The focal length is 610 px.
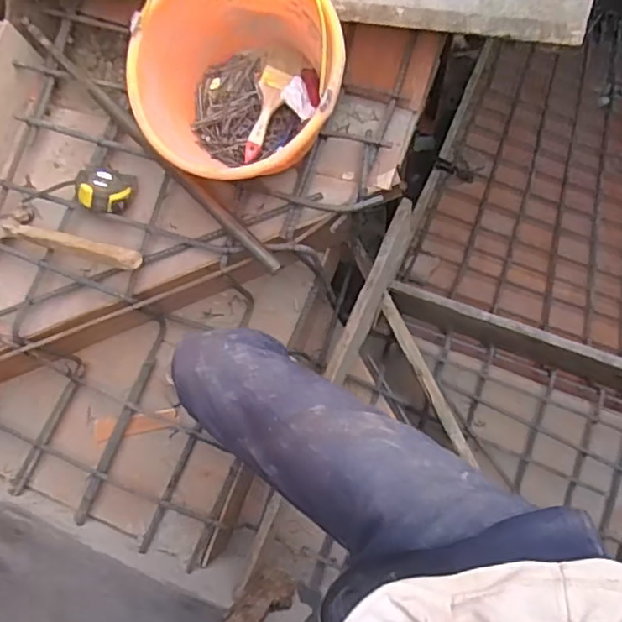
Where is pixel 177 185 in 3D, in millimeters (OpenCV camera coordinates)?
(-229, -215, 1061)

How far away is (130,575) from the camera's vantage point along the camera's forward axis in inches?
38.59

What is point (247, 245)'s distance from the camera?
98.1 cm

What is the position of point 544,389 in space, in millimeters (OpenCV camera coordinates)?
(558, 190, 1468)

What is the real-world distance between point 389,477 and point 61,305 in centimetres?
78.9

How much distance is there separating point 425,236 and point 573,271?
1.548 ft

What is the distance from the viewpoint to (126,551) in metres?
1.136

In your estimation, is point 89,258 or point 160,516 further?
point 160,516

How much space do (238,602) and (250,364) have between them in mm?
597

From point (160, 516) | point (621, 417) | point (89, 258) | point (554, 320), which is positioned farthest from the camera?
point (554, 320)

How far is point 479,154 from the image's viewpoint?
224.4 cm

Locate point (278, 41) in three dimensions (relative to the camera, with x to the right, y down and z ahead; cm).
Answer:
(-5.2, -41.8, 97.8)

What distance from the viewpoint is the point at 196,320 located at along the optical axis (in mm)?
1197

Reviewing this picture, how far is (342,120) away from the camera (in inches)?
42.30

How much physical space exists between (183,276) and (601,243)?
1532mm

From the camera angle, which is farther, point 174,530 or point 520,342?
point 520,342

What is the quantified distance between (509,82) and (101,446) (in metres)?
2.185

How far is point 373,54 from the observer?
102.7 cm

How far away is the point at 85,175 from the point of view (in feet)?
3.341

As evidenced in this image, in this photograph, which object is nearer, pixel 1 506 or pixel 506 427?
pixel 1 506

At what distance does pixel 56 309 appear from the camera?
42.07 inches

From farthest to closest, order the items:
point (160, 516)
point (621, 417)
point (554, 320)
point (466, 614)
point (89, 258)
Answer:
point (554, 320) → point (621, 417) → point (160, 516) → point (89, 258) → point (466, 614)

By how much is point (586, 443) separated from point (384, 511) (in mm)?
1126
